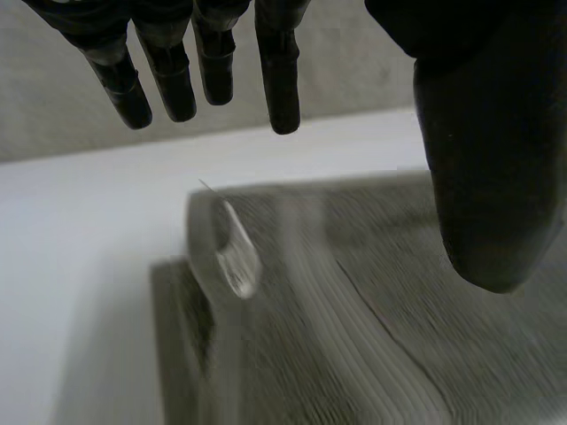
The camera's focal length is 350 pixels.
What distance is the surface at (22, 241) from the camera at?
It's about 33.4 cm away.

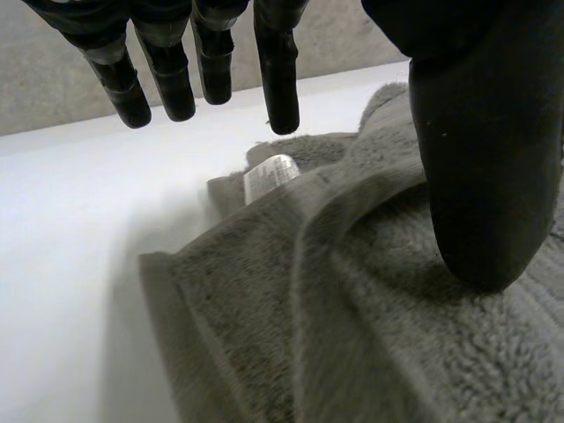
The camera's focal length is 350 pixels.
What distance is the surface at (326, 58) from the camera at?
It's about 63.6 cm away.

